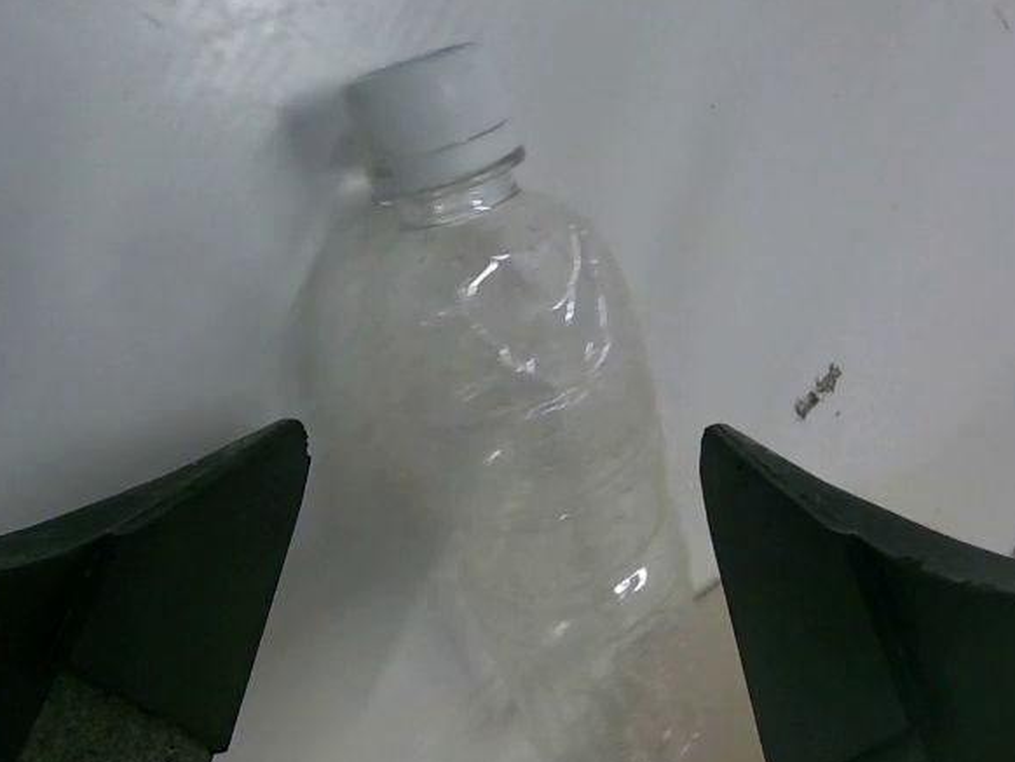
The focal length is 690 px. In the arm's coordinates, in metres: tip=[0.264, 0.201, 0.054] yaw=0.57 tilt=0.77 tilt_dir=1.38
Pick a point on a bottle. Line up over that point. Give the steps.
Bottle: at (485, 389)
Going straight down, the gripper lands at: (416, 375)
Offset right in the picture: about 0.020 m
Offset up in the picture: about -0.009 m
Picture right, in the arm's axes = (cos(yaw), sin(yaw)) = (cos(0.57), sin(0.57)) = (0.842, 0.540)
Picture up, in the arm's axes = (-sin(yaw), cos(yaw)) = (-0.540, 0.842)
Move = offset right * picture right + offset up * picture up = 0.020 * (0.842, 0.540) + (-0.009) * (-0.540, 0.842) = (0.022, 0.003) m
Goal = tip + move = (0.264, 0.201) + (0.022, 0.003) = (0.286, 0.204) m
Distance to move = sqrt(0.022^2 + 0.003^2) = 0.022 m
Lined up before moving (within 0.02 m)? 0.022 >= 0.02, so no
